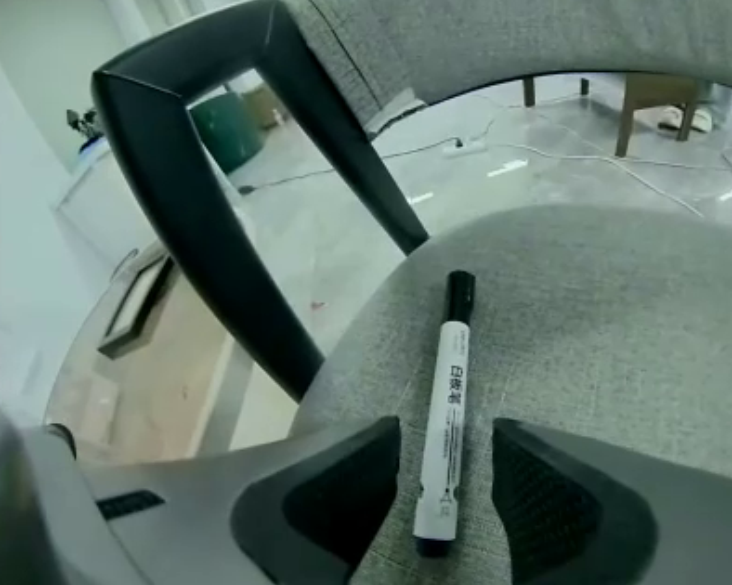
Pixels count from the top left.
- measured distance pixel (651, 145) to the grey chair seat at (671, 338): 53 inches
- camera proximity pixel (339, 275) vs the grey chair seat at (671, 338): The grey chair seat at (671, 338)
- camera depth of the marker at (450, 353): 5 inches
- est. distance the marker at (450, 353) to pixel (582, 383): 3 inches
- depth of pixel (337, 34): 6 inches
- pixel (582, 383) depth from viewpoint: 4 inches
- sensor-to-pixel (651, 145) distance: 28 inches
- true distance pixel (339, 275) to pixel (337, 34): 33 inches
